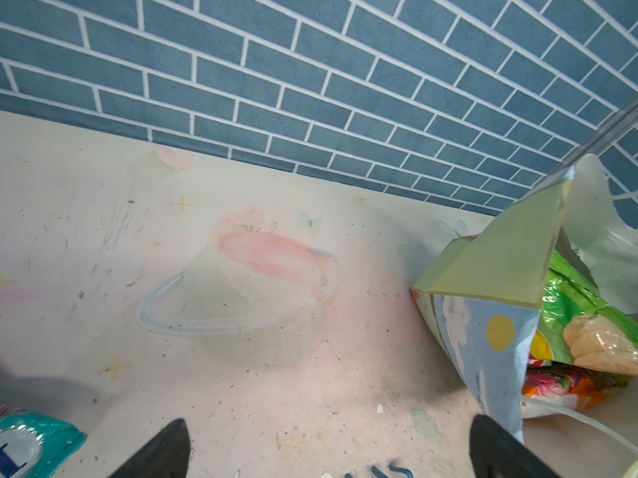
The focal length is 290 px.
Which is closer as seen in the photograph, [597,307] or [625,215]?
[597,307]

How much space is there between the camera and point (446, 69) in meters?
0.473

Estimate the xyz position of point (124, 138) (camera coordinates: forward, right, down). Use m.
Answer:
(0.441, -0.284, -0.135)

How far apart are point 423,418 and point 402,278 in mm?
204

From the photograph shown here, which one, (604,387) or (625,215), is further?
(625,215)

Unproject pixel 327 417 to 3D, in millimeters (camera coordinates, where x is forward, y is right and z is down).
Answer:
(304, 10, 187)

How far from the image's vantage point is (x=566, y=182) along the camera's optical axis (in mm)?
231

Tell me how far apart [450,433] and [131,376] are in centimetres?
37.2

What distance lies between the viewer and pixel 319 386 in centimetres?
32.2

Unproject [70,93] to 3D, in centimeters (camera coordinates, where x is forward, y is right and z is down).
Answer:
(41.7, -33.6, -18.3)

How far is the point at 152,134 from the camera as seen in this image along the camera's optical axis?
0.475 meters

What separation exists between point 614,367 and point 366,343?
24.6 centimetres

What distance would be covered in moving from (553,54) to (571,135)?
0.746 ft

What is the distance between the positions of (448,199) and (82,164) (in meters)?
0.704

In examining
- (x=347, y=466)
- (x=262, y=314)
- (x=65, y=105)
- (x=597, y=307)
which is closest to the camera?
(x=597, y=307)

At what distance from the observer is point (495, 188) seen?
0.715 m

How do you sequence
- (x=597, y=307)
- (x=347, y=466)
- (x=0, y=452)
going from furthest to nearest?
(x=347, y=466), (x=597, y=307), (x=0, y=452)

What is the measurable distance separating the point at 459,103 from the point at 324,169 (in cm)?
26.5

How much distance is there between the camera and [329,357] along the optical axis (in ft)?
1.145

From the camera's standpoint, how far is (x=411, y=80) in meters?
0.475

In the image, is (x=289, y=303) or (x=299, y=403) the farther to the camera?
(x=289, y=303)

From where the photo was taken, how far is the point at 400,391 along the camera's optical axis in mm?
356

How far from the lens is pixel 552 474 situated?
0.061 m
